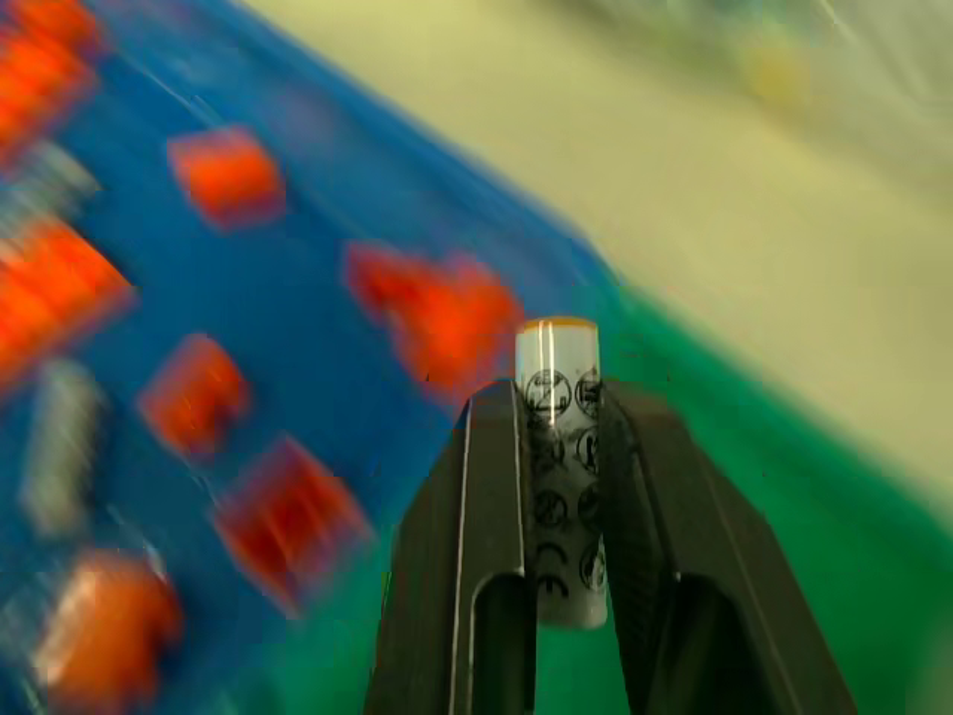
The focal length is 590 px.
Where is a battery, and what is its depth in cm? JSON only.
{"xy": [560, 446], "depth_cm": 9.0}
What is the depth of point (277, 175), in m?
0.234
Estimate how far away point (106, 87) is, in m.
0.250
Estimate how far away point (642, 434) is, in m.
0.073
